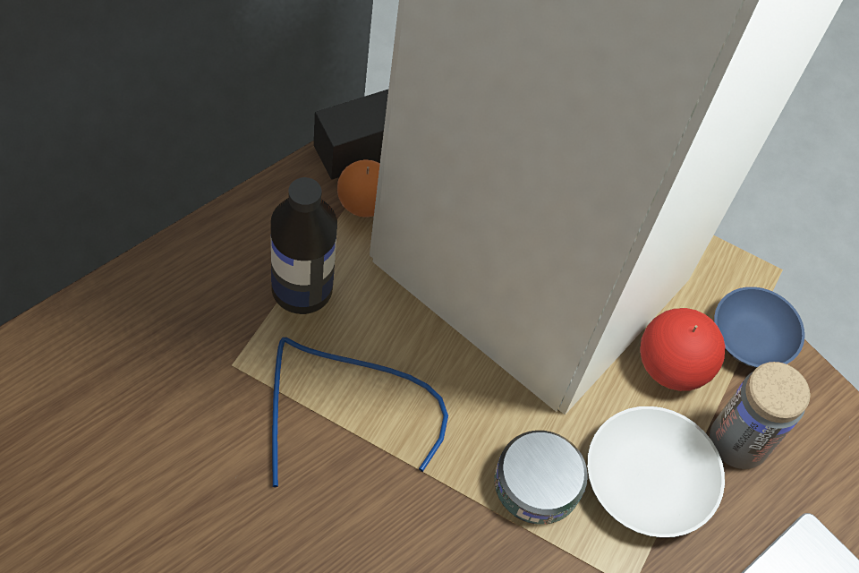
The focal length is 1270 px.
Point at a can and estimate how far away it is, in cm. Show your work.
Pixel: (540, 477)
Endpoints: (519, 518), (560, 436)
Span in pixels = sqrt((560 - 519)^2 + (518 - 436)^2) = 92 px
True span: about 8.8 cm
Distance = focal length * true span / span in pixels = 1270 * 8.8 / 92 = 121.5 cm
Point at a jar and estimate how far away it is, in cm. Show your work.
Pixel: (760, 414)
Endpoints: (735, 394), (784, 436)
Span in pixels = sqrt((784 - 735)^2 + (436 - 394)^2) = 65 px
True span: about 5.8 cm
Distance = focal length * true span / span in pixels = 1270 * 5.8 / 65 = 113.3 cm
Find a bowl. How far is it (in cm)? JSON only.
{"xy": [759, 327], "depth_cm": 133.1}
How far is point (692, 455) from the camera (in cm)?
124.2
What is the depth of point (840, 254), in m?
2.331
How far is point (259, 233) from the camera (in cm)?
133.3
